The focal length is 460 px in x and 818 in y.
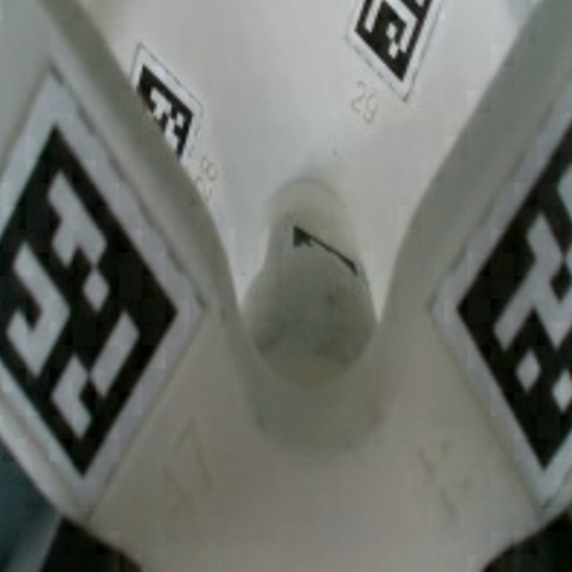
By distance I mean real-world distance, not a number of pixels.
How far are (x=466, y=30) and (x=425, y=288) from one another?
12.2cm

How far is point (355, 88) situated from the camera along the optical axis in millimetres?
162

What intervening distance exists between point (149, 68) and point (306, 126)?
5.7cm

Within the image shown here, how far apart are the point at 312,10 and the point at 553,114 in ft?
0.39

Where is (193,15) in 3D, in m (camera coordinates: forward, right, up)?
(0.159, -0.032, 0.053)

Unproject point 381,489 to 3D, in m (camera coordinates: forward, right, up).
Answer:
(0.060, 0.012, -0.015)

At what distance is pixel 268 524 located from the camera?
0.06 m

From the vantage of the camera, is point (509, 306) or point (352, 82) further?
point (352, 82)

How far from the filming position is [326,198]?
0.16 meters

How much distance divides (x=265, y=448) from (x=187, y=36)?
12.3cm

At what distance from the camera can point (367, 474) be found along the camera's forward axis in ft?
0.19

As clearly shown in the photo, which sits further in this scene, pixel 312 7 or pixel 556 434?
pixel 312 7

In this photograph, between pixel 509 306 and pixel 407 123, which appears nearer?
pixel 509 306

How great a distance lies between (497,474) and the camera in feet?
0.19

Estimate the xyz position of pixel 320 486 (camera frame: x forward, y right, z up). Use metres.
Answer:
(0.060, 0.005, -0.015)

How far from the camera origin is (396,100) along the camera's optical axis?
0.16m

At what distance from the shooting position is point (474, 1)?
0.15m

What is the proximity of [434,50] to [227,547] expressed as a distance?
0.429ft

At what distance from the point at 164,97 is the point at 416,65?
0.09 metres

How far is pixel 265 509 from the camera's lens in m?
0.06

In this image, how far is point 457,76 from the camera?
159mm
